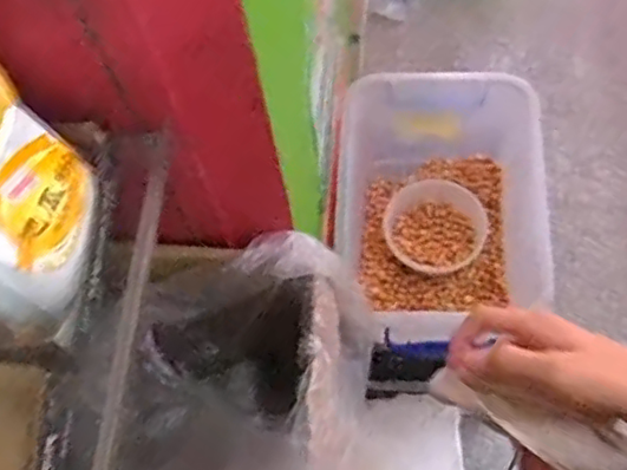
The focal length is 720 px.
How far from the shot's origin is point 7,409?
22.40 inches

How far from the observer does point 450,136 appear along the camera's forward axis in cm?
119.2

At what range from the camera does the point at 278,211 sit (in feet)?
2.456

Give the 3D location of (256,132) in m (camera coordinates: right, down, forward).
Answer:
(-0.049, -0.089, 0.624)

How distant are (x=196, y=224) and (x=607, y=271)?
1.136 m

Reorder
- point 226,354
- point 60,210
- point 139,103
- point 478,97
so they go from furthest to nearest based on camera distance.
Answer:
point 478,97
point 226,354
point 139,103
point 60,210

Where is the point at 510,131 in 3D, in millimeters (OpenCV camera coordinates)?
(312, -163, 1128)

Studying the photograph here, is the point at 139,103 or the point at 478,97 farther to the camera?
the point at 478,97

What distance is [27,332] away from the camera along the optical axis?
529 mm

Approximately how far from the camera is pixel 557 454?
45.5cm

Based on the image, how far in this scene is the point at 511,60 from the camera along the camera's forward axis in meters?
1.918

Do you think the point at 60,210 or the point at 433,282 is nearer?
the point at 60,210

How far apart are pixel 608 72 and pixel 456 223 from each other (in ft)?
3.029

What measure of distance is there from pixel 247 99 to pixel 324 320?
0.856 ft

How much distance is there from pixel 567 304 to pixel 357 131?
67.5 centimetres

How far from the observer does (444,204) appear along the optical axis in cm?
117.6

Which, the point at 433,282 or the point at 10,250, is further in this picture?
the point at 433,282

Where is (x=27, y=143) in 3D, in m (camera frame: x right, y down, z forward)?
(-0.179, -0.057, 0.455)

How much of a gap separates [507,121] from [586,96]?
31.79 inches

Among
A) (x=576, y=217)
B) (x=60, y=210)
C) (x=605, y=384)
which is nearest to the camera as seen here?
(x=605, y=384)

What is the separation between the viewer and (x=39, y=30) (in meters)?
0.499

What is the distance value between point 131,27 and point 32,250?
0.563 feet

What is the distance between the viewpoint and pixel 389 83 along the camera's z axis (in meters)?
1.116
